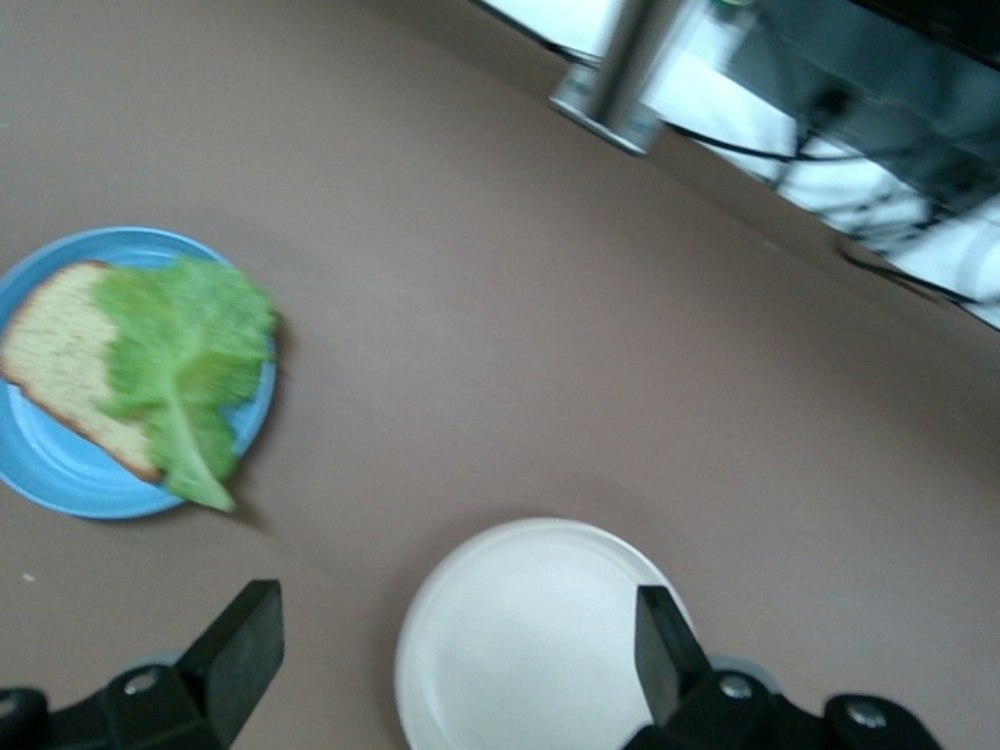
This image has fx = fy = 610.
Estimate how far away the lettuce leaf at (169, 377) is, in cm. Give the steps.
Physical span: about 13.0 cm
Endpoints: (150, 454), (200, 261)
Apparent span = sqrt((200 - 150)^2 + (454 - 261)^2) = 199 px
Depth = focal length * physical span / apparent span = 610 * 13.0 / 199 = 39.8 cm
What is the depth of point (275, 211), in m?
0.453
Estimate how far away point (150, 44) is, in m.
0.465
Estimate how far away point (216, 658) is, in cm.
11.5
